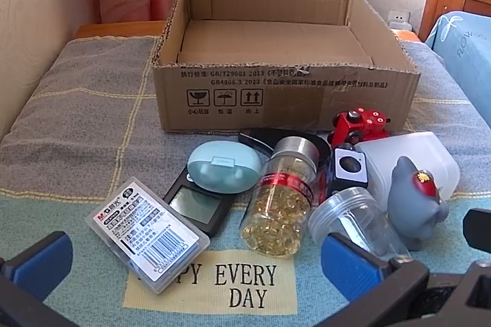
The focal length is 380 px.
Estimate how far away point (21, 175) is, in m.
0.334
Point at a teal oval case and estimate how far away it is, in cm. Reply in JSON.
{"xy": [222, 167], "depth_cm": 29.6}
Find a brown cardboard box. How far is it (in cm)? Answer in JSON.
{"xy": [302, 54], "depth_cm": 45.9}
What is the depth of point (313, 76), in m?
0.321
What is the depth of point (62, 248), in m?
0.128
